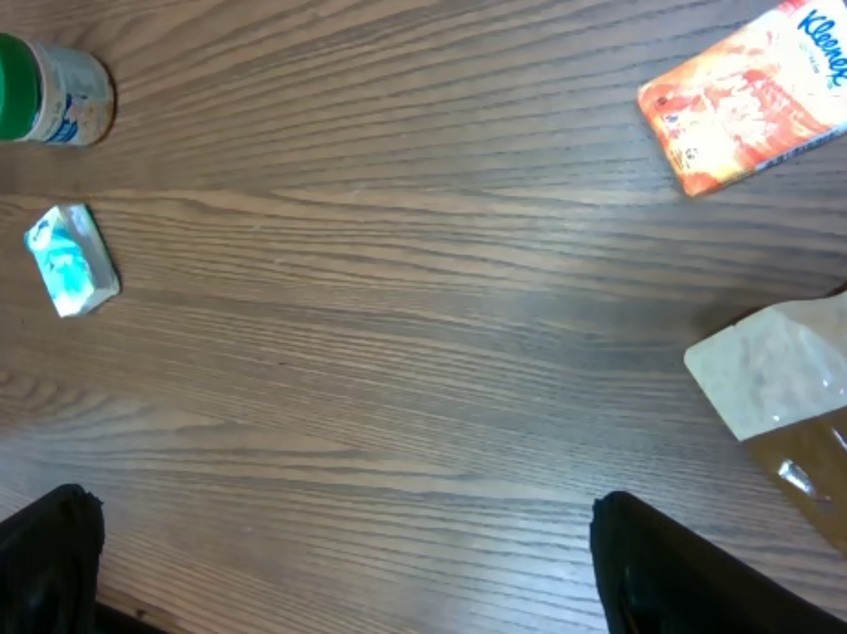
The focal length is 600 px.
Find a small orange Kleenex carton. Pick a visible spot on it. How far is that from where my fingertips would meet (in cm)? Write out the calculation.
Where the fingertips would meet: at (357, 519), depth: about 9.5 cm
Small orange Kleenex carton: at (787, 85), depth: about 22.8 cm
Ahead = object depth - fingertip depth = 22.8 - 9.5 = 13.3 cm
Right of the fingertips: about 16.6 cm
Down from the fingertips: about -11.9 cm
Distance = sqrt(ahead^2 + right^2 + down^2) = sqrt(13.3^2 + 16.6^2 + (-11.9)^2) = 24.4 cm
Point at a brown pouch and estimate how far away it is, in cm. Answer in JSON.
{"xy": [824, 376], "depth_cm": 22.5}
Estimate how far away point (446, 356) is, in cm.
34.3
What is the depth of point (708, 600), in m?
0.07
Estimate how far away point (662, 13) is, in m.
0.27
